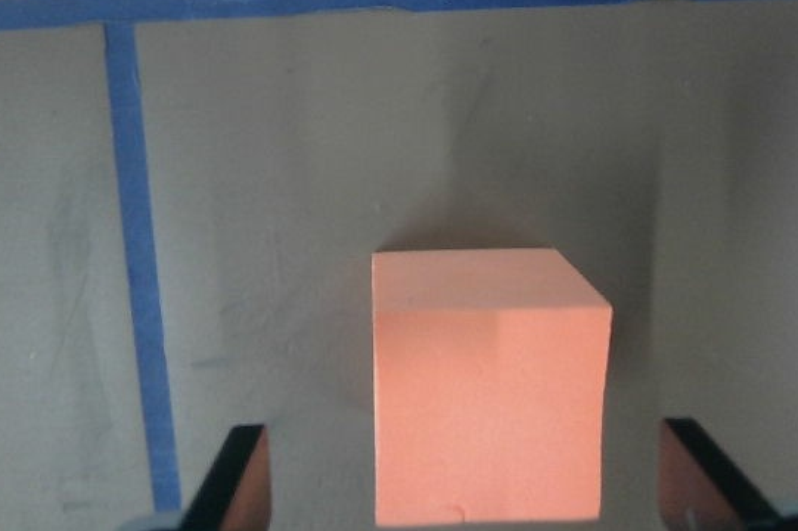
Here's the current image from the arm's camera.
Image vertical correction to aim the gripper at the orange block ... up
the orange block forward offset from fingertips along the tool axis (mm) ... 15
